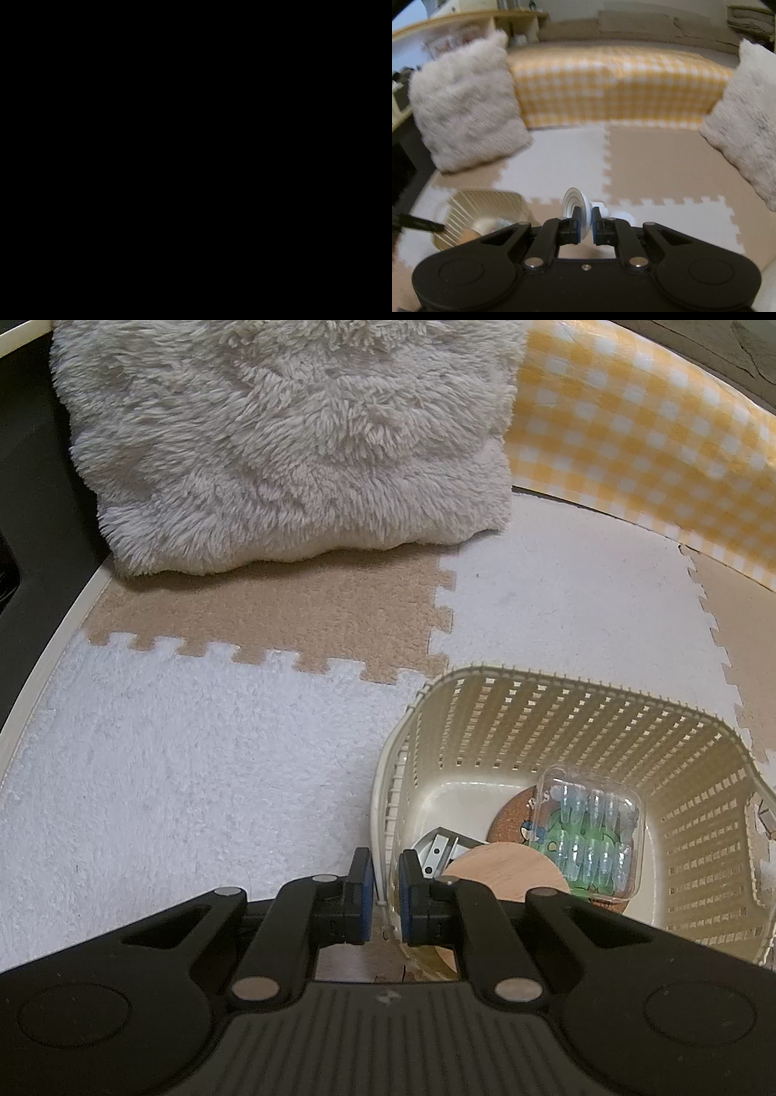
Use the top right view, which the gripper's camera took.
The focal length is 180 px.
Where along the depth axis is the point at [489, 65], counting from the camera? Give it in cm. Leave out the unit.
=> 35.7
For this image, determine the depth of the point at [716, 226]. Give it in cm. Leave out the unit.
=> 27.7
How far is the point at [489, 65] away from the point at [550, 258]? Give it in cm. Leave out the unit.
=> 48.4
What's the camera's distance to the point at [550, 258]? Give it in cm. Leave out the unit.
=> 5.9
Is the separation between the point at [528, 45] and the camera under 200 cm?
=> yes
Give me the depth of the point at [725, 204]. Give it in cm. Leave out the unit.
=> 30.7
